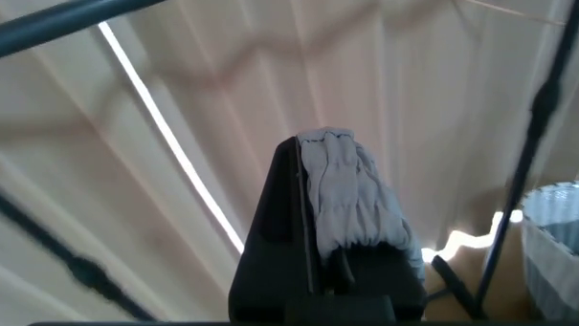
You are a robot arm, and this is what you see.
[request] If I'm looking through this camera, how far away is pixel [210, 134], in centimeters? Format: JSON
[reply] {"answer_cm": 56.8}
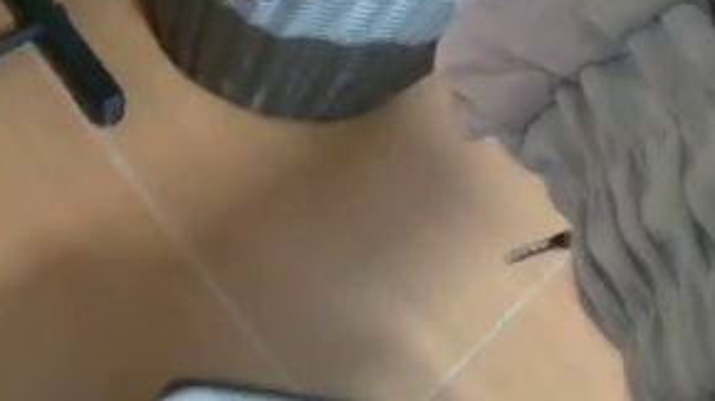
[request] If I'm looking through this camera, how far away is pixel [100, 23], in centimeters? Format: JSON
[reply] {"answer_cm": 81.1}
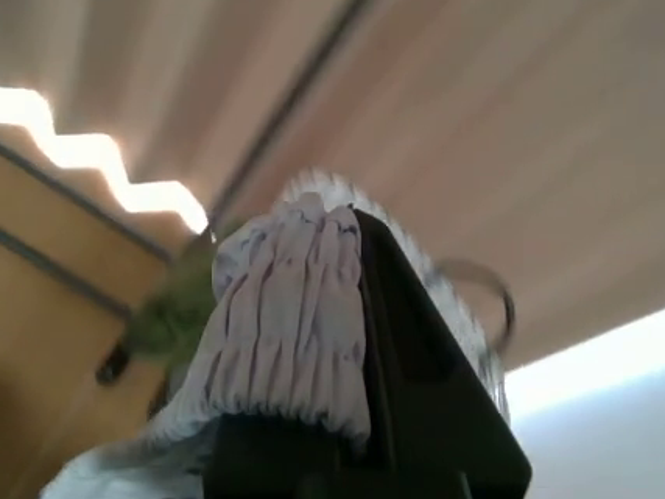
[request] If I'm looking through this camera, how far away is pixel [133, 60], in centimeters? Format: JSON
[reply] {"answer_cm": 89.1}
